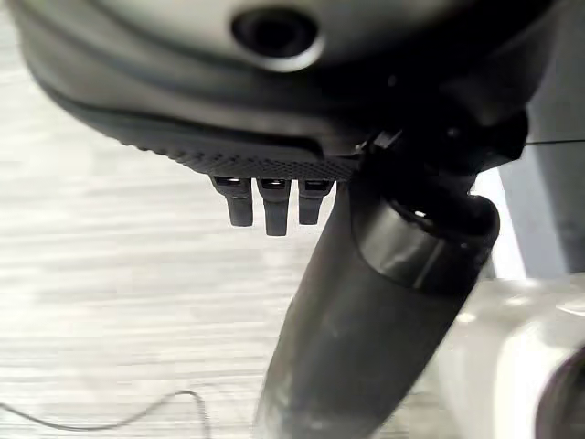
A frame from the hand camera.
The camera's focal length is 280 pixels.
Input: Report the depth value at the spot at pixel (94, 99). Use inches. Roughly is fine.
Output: 2 inches
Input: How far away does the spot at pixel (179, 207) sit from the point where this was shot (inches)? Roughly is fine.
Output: 28 inches
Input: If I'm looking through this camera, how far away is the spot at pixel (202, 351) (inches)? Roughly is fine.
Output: 25 inches
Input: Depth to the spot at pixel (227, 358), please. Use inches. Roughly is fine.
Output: 24 inches
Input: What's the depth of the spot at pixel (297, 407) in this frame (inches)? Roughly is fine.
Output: 3 inches
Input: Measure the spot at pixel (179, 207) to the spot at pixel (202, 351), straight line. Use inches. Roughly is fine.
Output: 14 inches
